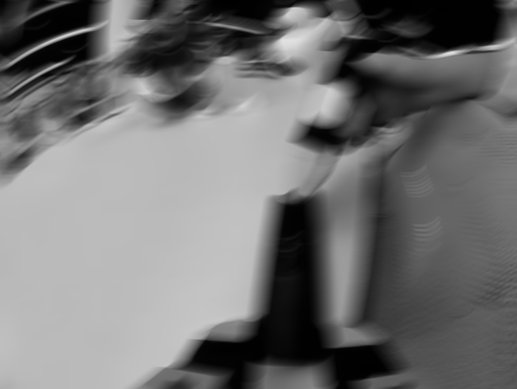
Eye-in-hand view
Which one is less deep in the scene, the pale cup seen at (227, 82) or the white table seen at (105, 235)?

the white table

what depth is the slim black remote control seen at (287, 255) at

around 14.1 centimeters

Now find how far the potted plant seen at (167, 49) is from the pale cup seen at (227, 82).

around 19.0 centimeters

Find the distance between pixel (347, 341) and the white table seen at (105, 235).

around 23.0 centimeters

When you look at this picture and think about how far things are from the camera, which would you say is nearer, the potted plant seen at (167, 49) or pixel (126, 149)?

pixel (126, 149)

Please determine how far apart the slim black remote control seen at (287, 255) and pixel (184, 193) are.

around 14.7 centimeters

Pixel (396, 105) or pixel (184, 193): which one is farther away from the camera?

pixel (184, 193)

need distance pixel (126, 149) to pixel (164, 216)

around 26.0 centimeters

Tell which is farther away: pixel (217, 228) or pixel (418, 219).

pixel (217, 228)

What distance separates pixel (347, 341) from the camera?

around 7.3 centimeters

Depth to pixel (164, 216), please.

around 20.9 centimeters

